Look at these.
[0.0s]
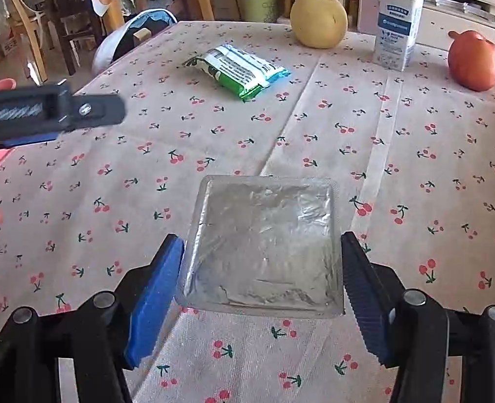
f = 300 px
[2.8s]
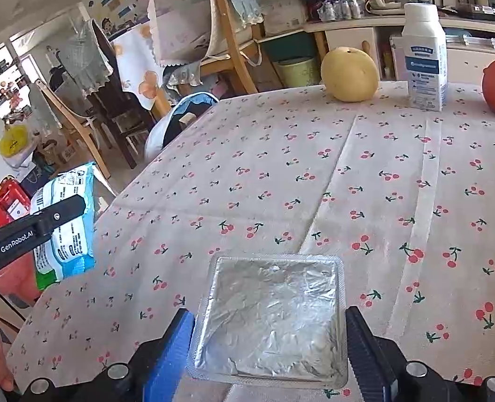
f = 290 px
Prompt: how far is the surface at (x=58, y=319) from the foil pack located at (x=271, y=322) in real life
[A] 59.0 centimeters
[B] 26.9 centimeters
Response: B

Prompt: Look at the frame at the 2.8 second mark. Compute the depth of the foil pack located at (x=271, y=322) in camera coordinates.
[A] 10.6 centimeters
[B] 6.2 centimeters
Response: A

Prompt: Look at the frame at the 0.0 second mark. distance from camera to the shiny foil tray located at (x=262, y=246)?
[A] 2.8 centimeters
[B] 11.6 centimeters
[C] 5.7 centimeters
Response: B

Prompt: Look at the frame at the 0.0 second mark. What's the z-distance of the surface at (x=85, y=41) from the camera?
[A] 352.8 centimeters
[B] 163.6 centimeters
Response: B

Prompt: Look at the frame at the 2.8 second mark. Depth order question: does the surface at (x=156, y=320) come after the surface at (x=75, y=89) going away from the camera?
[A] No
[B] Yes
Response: A

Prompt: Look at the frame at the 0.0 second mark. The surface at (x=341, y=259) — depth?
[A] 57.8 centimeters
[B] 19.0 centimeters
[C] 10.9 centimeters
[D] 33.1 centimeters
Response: C

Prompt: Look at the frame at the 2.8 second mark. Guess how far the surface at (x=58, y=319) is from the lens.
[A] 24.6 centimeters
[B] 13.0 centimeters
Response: A

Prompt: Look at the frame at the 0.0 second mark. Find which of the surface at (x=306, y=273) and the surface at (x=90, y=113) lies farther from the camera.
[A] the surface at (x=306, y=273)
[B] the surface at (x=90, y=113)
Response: B

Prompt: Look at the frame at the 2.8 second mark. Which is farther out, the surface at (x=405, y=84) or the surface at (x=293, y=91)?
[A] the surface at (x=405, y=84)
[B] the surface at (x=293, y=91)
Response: B

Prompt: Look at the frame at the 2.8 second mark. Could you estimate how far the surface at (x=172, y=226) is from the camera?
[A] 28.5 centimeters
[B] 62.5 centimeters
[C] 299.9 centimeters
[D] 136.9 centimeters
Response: A

